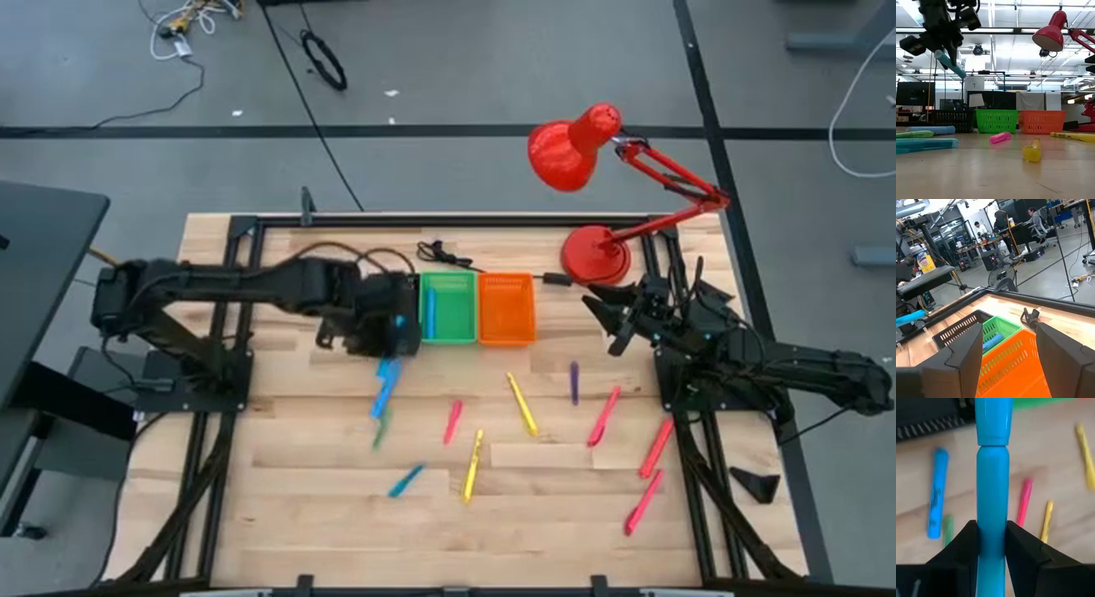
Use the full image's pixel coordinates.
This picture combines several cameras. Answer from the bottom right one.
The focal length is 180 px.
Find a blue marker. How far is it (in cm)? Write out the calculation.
Location: (992, 481)
Opposite edges: (977, 497), (1008, 497)
Span in the image = 1008 - 977 = 31 px
Real span ≈ 1.6 cm
Depth = focal length · real span / span in the image = 180 · 1.6 / 31 = 9.3 cm
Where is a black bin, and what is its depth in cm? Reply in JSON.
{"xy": [908, 420], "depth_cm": 19.7}
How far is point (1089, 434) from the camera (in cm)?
29.5
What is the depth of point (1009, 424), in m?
0.084
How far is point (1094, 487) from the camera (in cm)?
33.9
